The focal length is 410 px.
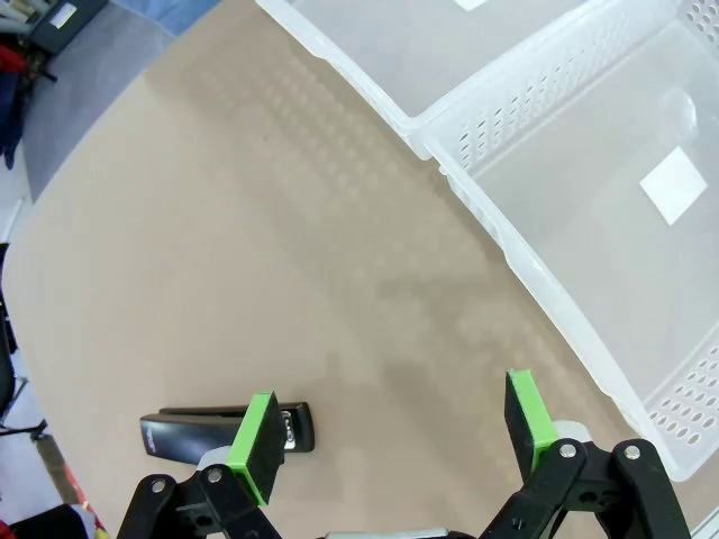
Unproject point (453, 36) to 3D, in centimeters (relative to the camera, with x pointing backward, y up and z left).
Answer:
(-25.4, 17.3, -6.6)

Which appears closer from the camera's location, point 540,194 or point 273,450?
point 273,450

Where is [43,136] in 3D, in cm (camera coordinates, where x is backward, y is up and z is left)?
(-168.7, 78.5, 178.9)

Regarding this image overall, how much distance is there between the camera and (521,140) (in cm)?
23.8

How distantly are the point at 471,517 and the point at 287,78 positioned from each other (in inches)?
13.25

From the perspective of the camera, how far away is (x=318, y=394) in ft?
0.831

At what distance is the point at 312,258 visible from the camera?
0.263 meters

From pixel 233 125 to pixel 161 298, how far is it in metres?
0.144

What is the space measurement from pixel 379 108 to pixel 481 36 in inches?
4.99

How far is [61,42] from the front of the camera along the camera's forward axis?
1720 mm

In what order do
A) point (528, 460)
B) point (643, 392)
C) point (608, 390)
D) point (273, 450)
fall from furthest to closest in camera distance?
point (643, 392) → point (608, 390) → point (273, 450) → point (528, 460)

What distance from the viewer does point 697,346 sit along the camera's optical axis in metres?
0.199

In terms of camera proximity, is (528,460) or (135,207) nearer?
(528,460)

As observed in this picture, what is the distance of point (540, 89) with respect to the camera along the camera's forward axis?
20.4 centimetres

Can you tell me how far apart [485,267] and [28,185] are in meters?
2.437

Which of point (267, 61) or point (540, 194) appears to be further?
point (267, 61)

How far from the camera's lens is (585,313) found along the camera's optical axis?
220mm

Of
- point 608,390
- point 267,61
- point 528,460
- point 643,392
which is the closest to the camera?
point 528,460

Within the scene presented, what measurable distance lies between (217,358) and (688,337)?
32.2 centimetres

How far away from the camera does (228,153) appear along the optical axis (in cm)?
28.6

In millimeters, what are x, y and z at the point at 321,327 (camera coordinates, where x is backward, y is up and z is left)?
(-257, -33, 25)

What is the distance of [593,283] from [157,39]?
2073 mm

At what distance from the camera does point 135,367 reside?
0.288m
